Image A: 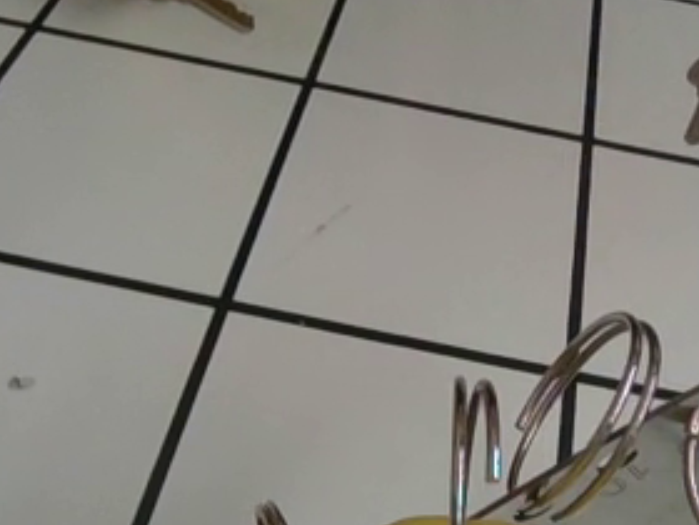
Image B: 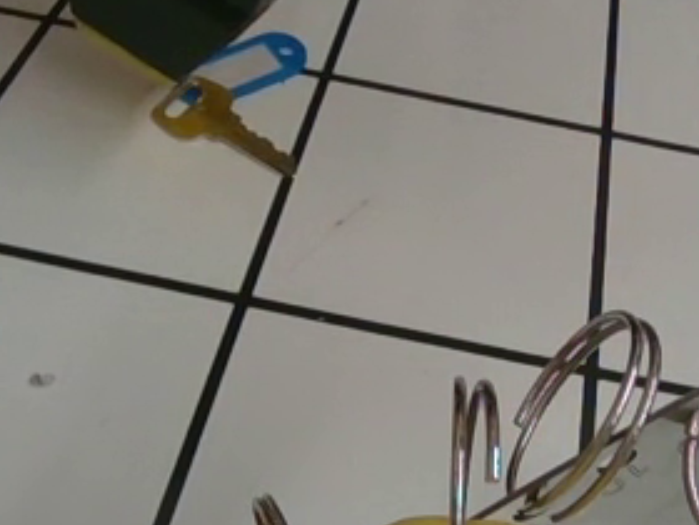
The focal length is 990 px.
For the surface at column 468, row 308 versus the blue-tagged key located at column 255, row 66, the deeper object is the blue-tagged key located at column 255, row 66.
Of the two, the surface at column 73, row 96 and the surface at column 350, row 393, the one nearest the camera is the surface at column 350, row 393.
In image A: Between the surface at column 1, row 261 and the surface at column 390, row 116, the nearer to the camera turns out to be the surface at column 1, row 261.
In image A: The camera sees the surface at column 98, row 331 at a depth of 277 mm.
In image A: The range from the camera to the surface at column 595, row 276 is 300 mm.
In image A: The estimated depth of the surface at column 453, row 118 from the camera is 342 mm.
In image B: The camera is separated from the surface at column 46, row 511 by 243 mm.
